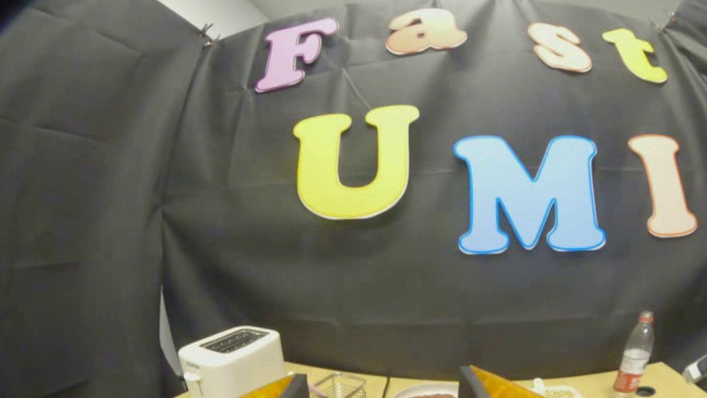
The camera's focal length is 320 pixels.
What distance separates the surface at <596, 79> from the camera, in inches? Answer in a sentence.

From the viewpoint of this photo, the surface at <596, 79> is 25.0 inches away.

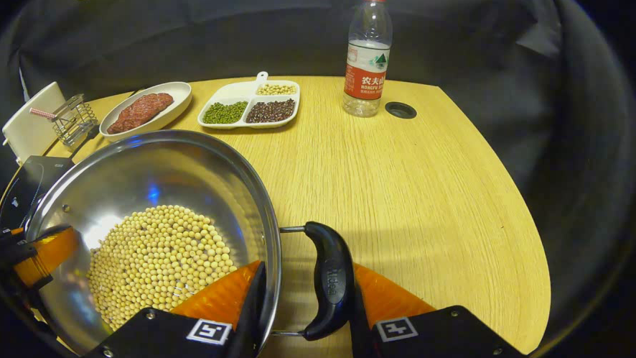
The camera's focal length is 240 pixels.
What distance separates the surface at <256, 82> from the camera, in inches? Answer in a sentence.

From the viewpoint of this photo, the surface at <256, 82> is 15.7 inches away.

